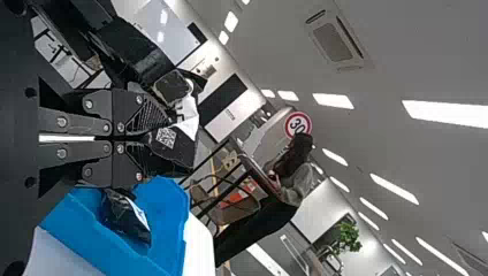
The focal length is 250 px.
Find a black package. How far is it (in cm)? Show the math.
Position in the image: (122, 215)
Edges: (101, 205), (148, 224)
Size in the image = sqrt((148 - 101)**2 + (224 - 205)**2) = 51 px
True size ~ 9.1 cm
Distance = focal length * true size / size in the image = 250 * 9.1 / 51 = 44.6 cm
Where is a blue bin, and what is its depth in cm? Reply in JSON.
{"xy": [121, 255], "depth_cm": 35.4}
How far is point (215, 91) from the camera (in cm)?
677.8
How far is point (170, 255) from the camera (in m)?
0.444
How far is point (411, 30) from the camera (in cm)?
211.1
